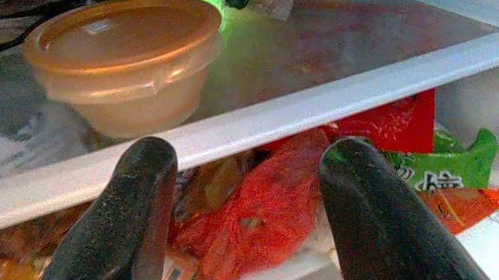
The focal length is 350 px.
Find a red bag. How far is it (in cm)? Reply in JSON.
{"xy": [275, 200], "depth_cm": 33.5}
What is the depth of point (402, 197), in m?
0.072
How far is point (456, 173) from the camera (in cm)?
33.6
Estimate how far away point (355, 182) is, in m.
0.081
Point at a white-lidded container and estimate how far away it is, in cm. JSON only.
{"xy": [127, 60], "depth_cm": 20.3}
